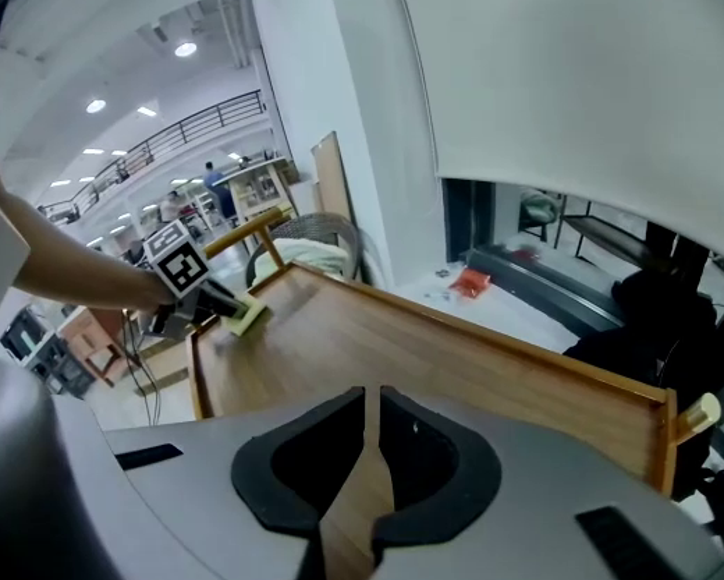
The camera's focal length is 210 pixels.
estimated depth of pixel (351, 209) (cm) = 94.5
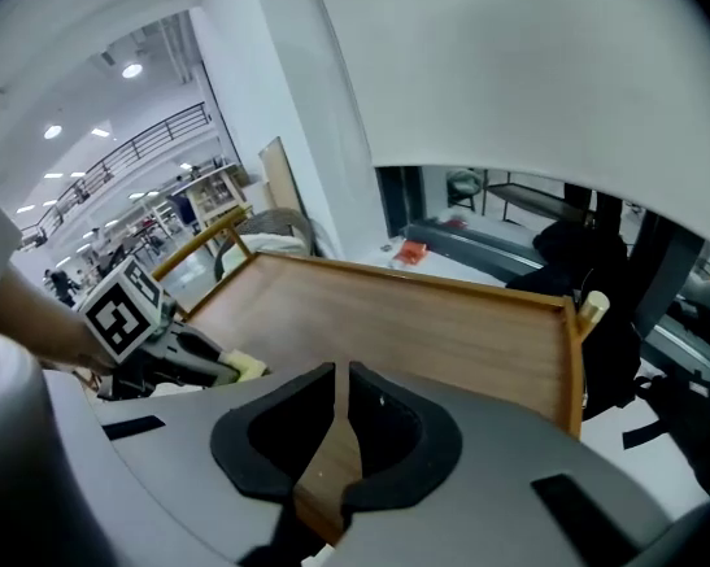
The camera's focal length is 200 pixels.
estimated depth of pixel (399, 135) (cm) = 49.3
